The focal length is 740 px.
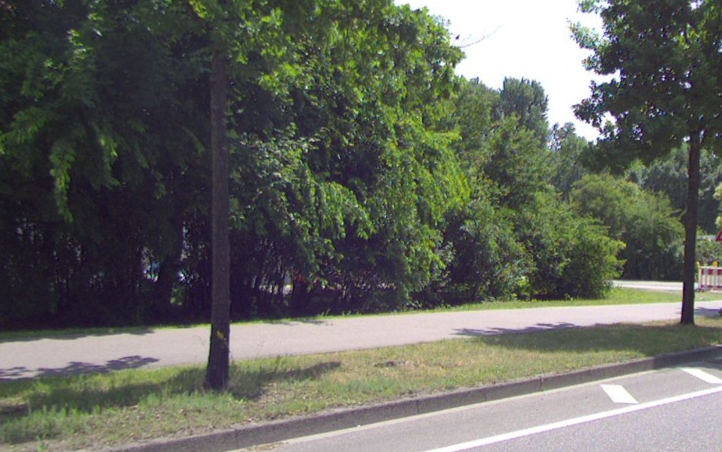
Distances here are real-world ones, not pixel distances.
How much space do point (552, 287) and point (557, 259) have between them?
1.29 meters

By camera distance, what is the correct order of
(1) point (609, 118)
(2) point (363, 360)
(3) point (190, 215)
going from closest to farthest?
(2) point (363, 360), (1) point (609, 118), (3) point (190, 215)

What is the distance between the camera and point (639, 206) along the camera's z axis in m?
48.0

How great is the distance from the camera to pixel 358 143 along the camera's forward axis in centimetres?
1813

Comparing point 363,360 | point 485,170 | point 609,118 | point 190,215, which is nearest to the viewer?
point 363,360

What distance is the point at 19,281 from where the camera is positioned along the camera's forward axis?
14.3 metres

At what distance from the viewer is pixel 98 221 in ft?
49.2

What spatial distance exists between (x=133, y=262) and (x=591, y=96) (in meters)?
10.1

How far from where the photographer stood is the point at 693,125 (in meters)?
13.0

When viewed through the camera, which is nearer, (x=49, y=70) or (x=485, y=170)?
(x=49, y=70)

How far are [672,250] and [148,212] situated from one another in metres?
40.3

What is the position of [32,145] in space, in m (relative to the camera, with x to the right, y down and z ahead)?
(-4.97, -1.17, 11.45)

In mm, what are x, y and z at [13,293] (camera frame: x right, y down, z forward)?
(-6559, 1249, 14191)

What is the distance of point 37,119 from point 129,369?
15.2ft

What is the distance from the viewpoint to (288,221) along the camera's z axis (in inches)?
683

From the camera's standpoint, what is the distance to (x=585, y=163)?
12.5 meters

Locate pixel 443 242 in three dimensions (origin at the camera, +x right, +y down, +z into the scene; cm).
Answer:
(245, 49, 2203)

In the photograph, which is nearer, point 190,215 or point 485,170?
point 190,215

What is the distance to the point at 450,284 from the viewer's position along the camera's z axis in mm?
22745

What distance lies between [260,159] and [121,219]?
381 cm

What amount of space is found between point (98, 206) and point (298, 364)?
26.2 feet

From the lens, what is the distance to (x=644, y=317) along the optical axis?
16.3 metres

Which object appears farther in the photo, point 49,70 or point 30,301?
point 30,301
